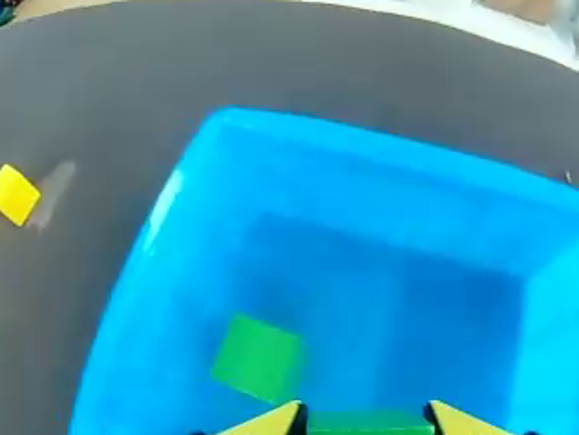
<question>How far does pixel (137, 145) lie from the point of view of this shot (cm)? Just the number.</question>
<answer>26.1</answer>
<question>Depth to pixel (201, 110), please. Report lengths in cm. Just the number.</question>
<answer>26.6</answer>
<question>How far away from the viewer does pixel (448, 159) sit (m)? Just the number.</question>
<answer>0.131</answer>
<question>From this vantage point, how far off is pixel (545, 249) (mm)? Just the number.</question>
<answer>140</answer>
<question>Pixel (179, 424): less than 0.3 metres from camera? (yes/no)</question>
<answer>Yes.</answer>
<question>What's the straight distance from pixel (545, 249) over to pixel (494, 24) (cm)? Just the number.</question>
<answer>137.2</answer>
